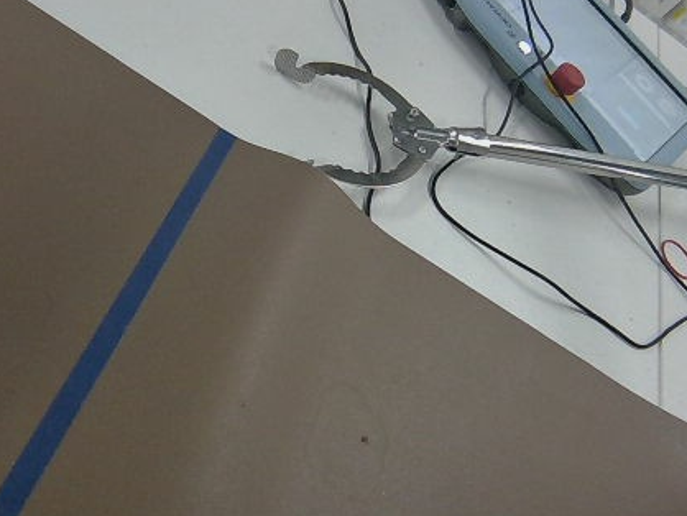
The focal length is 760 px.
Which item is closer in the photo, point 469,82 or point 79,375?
point 79,375

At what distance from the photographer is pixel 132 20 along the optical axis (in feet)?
1.79

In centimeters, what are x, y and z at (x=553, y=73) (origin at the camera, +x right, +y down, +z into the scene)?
(20.0, -17.8, 75.1)

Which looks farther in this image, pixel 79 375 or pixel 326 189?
pixel 326 189

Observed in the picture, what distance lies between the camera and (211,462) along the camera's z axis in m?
0.30

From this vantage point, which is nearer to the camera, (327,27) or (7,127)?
(7,127)

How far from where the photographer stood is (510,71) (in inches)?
29.59

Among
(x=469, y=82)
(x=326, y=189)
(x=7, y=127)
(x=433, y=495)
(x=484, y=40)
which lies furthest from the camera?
(x=484, y=40)

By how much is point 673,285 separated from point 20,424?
0.63 m

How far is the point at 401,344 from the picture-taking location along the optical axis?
1.260 ft

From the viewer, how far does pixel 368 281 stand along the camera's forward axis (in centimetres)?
39.3

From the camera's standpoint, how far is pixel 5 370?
0.906 feet

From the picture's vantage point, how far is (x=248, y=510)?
0.985ft

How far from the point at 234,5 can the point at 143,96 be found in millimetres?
269

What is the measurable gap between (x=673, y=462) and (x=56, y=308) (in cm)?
34.4

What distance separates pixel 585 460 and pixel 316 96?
0.34 m

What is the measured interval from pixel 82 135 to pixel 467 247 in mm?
353

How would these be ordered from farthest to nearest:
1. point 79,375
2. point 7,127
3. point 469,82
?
point 469,82, point 7,127, point 79,375

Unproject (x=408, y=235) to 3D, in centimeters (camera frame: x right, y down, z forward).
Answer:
(4.9, -1.7, 58.8)

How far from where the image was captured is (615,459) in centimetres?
42.1

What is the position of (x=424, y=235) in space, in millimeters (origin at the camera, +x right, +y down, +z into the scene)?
(62, -17, 598)

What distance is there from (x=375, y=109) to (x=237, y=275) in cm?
32.6

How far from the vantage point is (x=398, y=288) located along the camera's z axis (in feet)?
1.32
